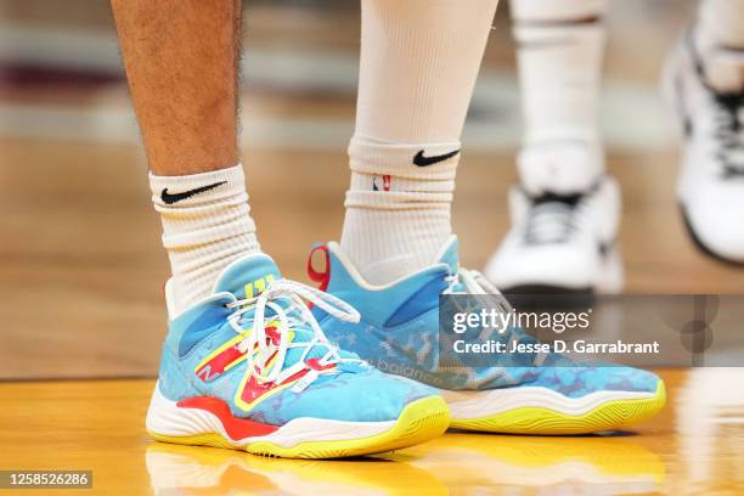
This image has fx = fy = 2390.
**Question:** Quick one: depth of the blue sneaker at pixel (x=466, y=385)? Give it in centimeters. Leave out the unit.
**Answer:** 210.9

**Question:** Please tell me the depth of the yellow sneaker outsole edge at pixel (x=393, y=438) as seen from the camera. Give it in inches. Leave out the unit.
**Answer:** 75.2

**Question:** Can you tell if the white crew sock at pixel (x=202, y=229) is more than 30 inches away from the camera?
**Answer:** Yes

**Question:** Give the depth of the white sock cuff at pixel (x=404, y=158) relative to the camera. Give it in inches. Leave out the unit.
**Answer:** 84.3

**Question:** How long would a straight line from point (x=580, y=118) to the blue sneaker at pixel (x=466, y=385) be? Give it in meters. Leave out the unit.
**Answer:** 0.964

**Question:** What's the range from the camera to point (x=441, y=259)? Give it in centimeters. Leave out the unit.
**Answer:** 213.9

